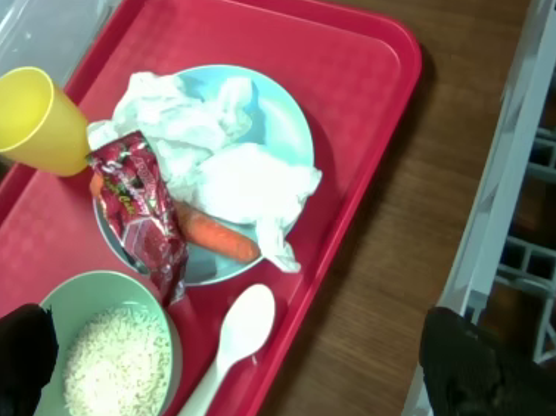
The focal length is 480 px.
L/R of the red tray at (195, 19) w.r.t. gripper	Left.
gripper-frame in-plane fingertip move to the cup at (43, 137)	Left 15.0 cm, down 7.2 cm.
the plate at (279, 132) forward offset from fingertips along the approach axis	28.4 cm.
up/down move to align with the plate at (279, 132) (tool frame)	Down 7.2 cm.
